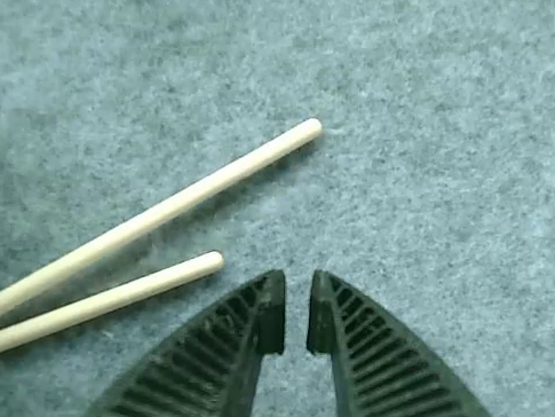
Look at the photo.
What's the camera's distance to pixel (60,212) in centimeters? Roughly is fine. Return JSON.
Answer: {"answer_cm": 22}
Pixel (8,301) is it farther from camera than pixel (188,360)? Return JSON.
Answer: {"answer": true}
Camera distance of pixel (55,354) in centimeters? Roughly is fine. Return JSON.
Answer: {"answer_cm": 22}
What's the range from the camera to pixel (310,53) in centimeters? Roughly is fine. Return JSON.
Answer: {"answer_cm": 23}
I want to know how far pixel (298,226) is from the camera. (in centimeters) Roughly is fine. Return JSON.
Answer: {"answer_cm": 22}
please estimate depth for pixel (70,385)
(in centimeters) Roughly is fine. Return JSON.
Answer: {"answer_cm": 22}
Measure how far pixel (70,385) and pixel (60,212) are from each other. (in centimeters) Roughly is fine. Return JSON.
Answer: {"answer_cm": 7}
